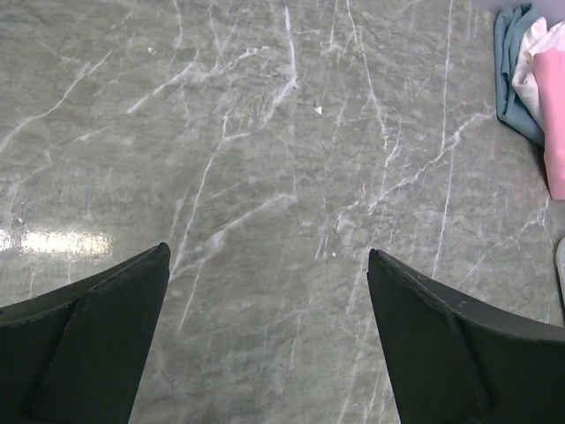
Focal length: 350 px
How big is the depth gap between pixel (x=439, y=78) and pixel (x=146, y=106) in m?
Answer: 0.202 m
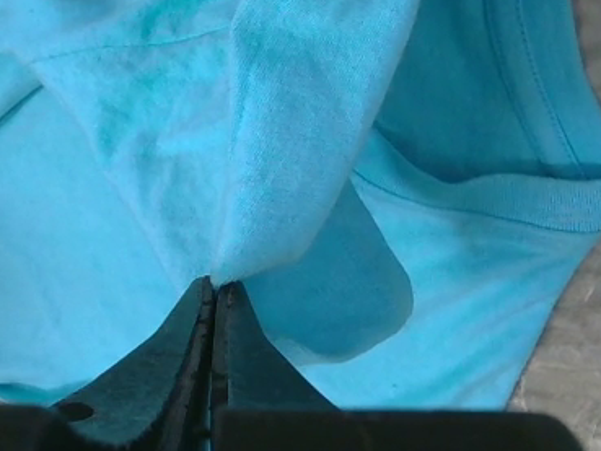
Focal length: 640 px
How big is the depth gap between pixel (x=147, y=192) and pixel (x=254, y=370) in m?
Answer: 0.137 m
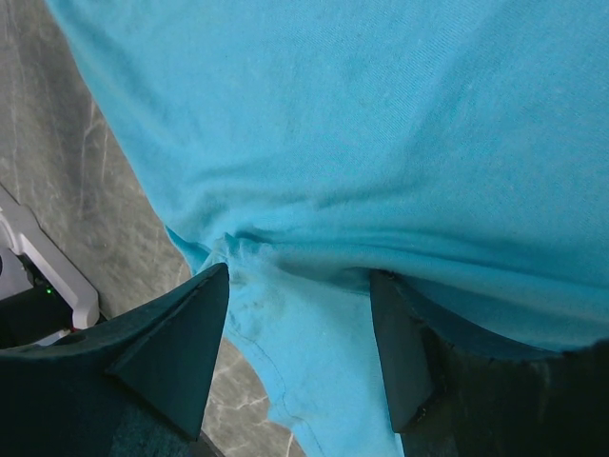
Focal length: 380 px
How big is the depth gap between pixel (x=337, y=128) and pixel (x=422, y=297) in m?
Answer: 0.032 m
